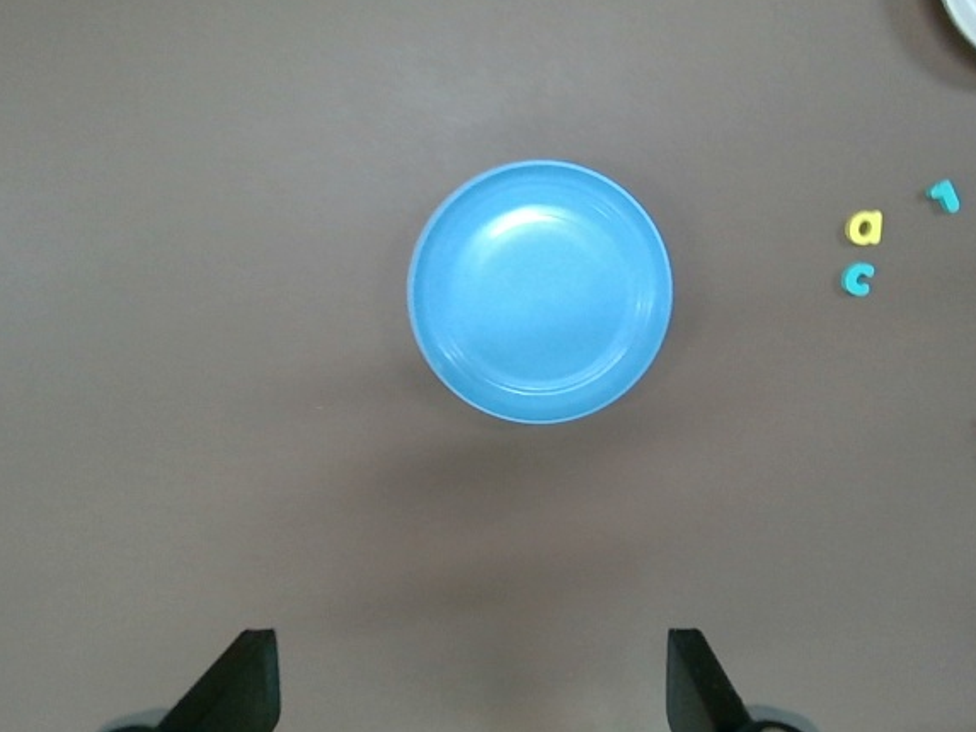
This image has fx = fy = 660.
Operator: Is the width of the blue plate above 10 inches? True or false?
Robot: false
